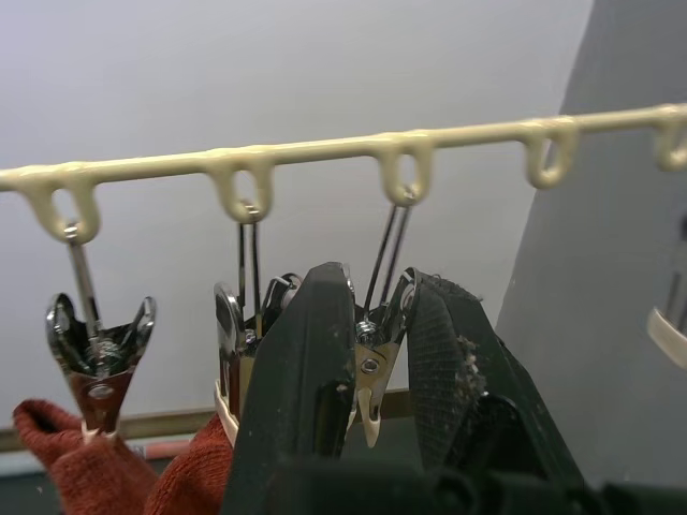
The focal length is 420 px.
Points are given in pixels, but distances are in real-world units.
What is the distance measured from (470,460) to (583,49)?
87.3 cm

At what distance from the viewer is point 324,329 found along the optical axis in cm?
7.1

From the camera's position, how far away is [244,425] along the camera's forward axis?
6.3cm

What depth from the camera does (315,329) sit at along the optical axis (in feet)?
0.23

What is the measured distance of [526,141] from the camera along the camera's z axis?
0.419ft

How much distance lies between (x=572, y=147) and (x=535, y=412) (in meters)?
0.12

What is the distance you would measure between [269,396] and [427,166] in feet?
0.34

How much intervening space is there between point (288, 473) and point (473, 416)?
3.1 centimetres

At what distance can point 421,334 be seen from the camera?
0.09 m

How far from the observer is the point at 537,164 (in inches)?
5.79

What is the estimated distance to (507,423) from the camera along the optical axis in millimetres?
63

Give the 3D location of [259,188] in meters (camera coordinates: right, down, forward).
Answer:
(-0.027, -0.023, 0.138)

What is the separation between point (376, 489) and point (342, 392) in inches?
0.66

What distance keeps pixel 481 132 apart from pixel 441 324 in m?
0.08

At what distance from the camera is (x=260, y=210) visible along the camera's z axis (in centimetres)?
14.7

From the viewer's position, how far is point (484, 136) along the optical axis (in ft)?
0.44

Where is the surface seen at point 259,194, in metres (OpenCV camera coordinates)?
(-0.028, -0.021, 0.141)

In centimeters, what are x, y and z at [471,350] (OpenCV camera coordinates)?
(2.2, 1.5, 7.1)
